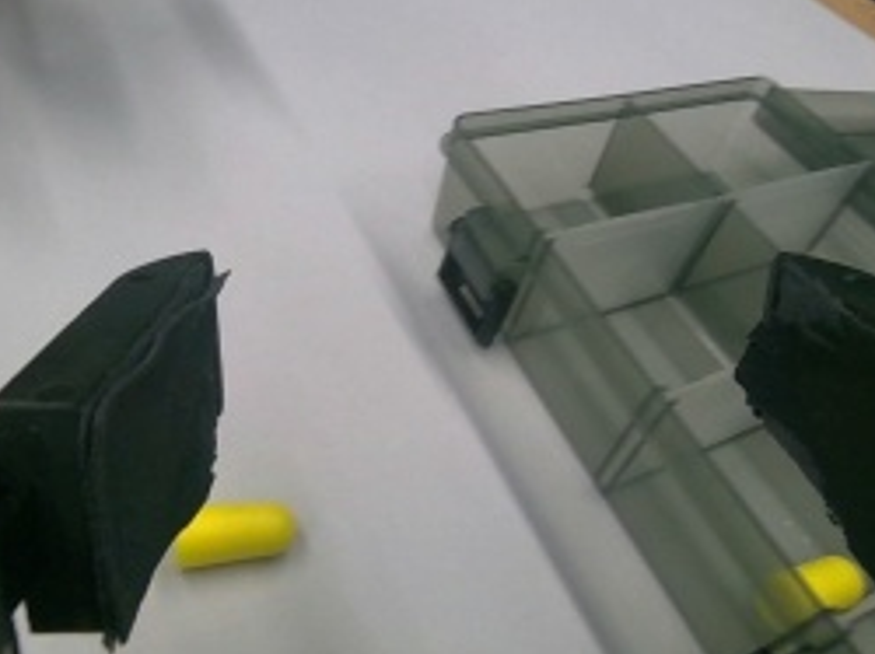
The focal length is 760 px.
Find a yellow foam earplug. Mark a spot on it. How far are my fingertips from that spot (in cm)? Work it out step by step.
Where the fingertips would meet: pixel (482, 307), depth ≈ 11.2 cm
Yellow foam earplug: pixel (236, 533), depth ≈ 15.3 cm
Forward = object depth - fingertip depth = 15.3 - 11.2 = 4.1 cm
Right of the fingertips ≈ -4.6 cm
Down from the fingertips ≈ 4.9 cm
Total distance = sqrt(forward^2 + right^2 + down^2) = sqrt(4.1^2 + (-4.6)^2 + 4.9^2) = 7.9 cm
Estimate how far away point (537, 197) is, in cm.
24.9
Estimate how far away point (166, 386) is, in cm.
7.3
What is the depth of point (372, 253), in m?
0.230
